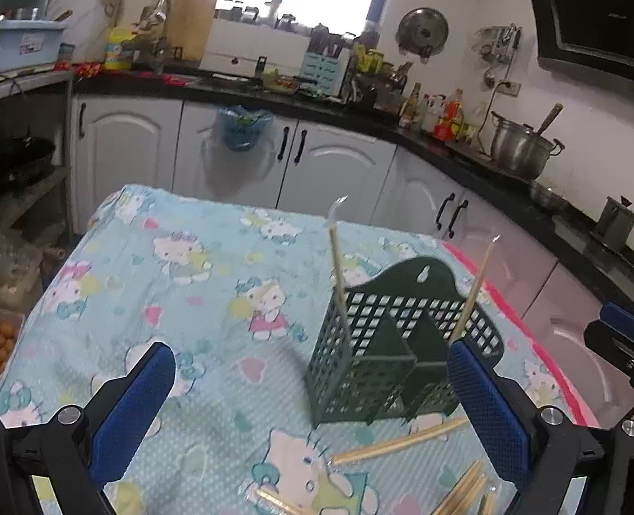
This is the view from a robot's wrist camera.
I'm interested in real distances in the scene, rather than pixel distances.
Question: The point at (433, 131) is how far from the point at (273, 231)?
Answer: Around 119cm.

Question: Does the point at (425, 514) or the point at (273, 231) sit farther from the camera?
Answer: The point at (273, 231).

Question: 200cm: is the point at (69, 41) farther than that from the camera? Write 1 for yes and 0 for no.
Answer: 0

Question: Okay, how far behind the point at (145, 511) does the point at (268, 203) sit?
Answer: Around 108cm.

Question: What's the length of the vector from the point at (393, 198) to the point at (268, 203)?
Answer: Around 49cm.

Question: Can you estimate how far the point at (69, 41) is from the point at (425, 514)?
Answer: Around 170cm.

